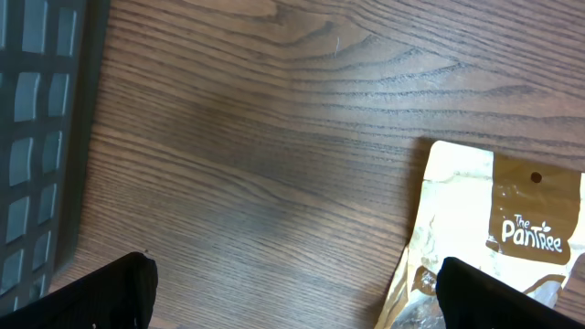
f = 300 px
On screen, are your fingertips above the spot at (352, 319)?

Yes.

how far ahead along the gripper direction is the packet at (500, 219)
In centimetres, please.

9.1cm more.

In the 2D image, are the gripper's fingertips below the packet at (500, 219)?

Yes.

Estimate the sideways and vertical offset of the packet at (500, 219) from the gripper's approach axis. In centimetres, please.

Move the gripper 13.9cm to the right and 4.7cm down.

